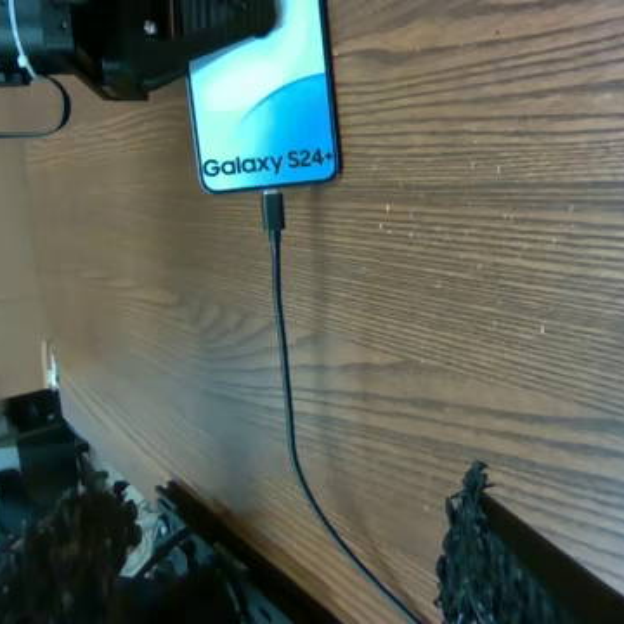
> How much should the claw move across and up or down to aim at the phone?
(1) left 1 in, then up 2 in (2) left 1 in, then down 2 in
1
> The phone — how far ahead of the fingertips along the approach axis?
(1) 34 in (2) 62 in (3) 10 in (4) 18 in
3
